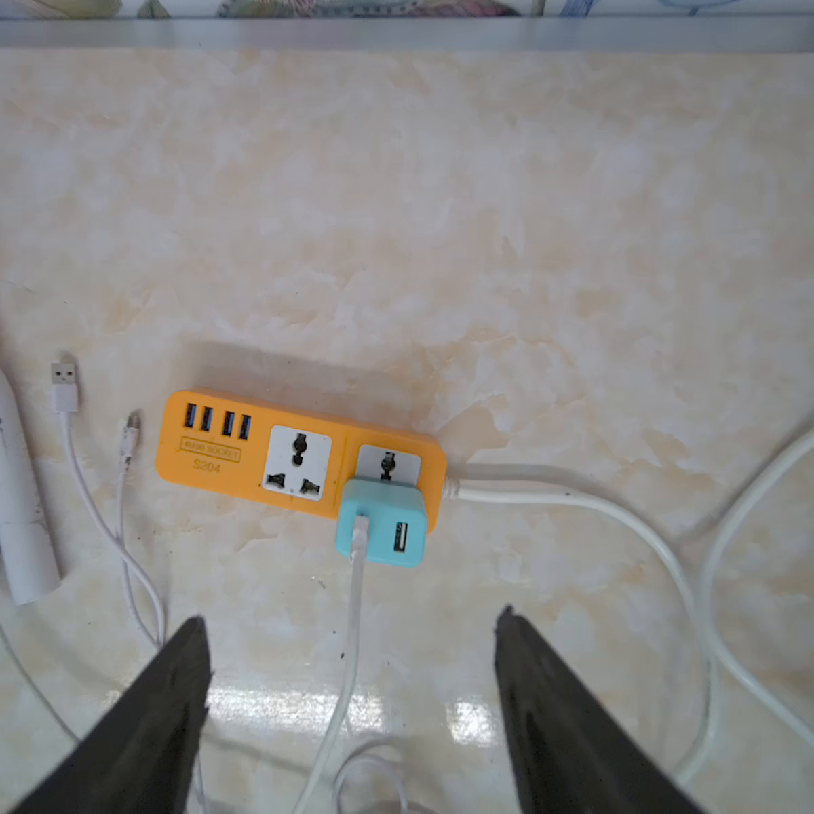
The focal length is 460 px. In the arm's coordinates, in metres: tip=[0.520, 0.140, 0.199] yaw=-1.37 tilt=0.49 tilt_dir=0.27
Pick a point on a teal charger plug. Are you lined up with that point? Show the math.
Teal charger plug: pixel (393, 510)
Going straight down, the gripper lands at: (365, 524)
Offset right in the image ≈ 0.012 m
Offset up in the image ≈ 0.006 m
Image right, in the arm's axes = (cos(yaw), sin(yaw)) = (cos(-1.37), sin(-1.37)) = (0.199, -0.980)
Image up, in the arm's axes = (-sin(yaw), cos(yaw)) = (0.980, 0.199)
Move = offset right · image right + offset up · image up = 0.012 · (0.199, -0.980) + 0.006 · (0.980, 0.199) = (0.008, -0.011) m
Goal = tip + move = (0.520, 0.140) + (0.008, -0.011) = (0.528, 0.129) m
Length of the move = √(0.008² + (-0.011)²) = 0.014 m
Lined up (within 0.02 m)? 0.014 < 0.02, so yes
